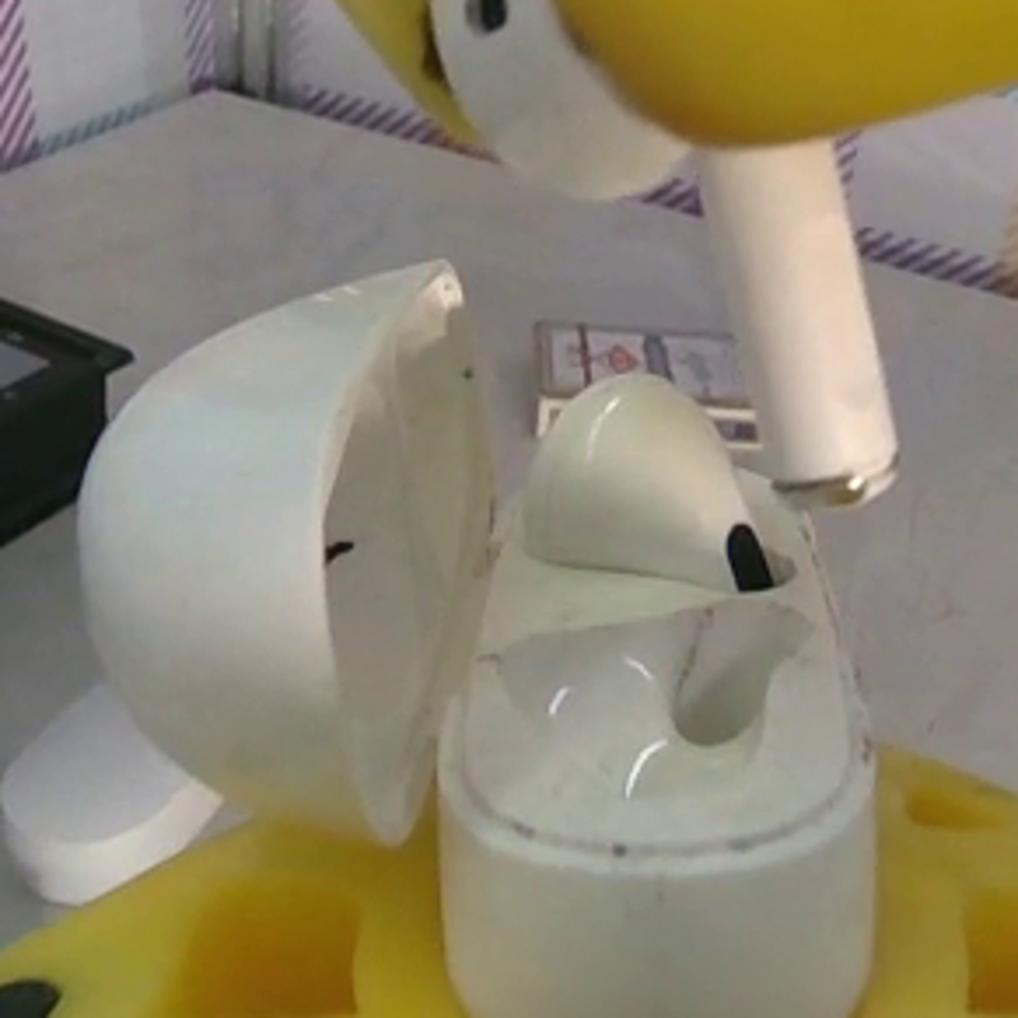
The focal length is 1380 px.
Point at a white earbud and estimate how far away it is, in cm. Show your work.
Pixel: (638, 488)
Edge pixels: (536, 459), (740, 491)
Size in pixels = sqrt((740 - 536)^2 + (491 - 459)^2) = 206 px
Actual size ≈ 1.2 cm
Depth = focal length * actual size / size in pixels = 1380 * 1.2 / 206 = 8.0 cm
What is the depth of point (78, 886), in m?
0.300
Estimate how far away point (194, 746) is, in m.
0.062
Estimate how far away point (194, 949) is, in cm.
6.4
